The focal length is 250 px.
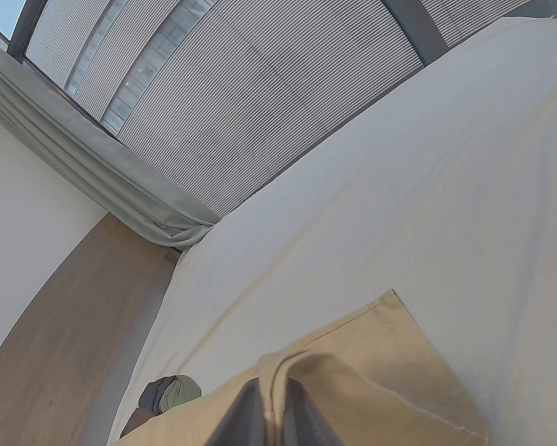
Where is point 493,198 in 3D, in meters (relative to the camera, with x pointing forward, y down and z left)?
(0.298, -0.043, -0.314)

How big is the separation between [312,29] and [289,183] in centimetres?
66.8

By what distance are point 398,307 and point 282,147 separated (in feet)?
3.280

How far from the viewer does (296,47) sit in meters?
0.944

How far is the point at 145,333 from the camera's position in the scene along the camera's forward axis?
953 millimetres

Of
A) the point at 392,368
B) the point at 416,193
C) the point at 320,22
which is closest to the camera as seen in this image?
the point at 392,368

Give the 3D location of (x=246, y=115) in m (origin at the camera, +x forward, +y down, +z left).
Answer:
(1.101, -0.491, 0.145)

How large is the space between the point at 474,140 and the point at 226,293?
26.99 inches

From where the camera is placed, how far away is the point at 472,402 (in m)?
0.164

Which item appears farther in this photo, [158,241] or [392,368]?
[158,241]

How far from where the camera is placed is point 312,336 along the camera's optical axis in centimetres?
36.4

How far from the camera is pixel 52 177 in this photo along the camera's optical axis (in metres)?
1.034

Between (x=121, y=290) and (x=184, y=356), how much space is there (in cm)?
61.8

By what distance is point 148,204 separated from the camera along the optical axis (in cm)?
115.6

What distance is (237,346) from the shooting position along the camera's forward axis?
478 millimetres

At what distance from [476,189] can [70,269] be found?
4.407ft

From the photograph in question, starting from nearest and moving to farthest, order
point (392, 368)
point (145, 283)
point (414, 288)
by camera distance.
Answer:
point (392, 368), point (414, 288), point (145, 283)

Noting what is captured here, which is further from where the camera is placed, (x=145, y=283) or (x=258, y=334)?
(x=145, y=283)

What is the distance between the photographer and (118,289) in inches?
38.56

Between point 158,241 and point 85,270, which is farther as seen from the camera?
point 158,241

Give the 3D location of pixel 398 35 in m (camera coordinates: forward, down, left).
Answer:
(0.881, -0.810, -0.514)

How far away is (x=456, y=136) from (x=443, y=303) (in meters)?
0.367

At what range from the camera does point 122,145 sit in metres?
1.053
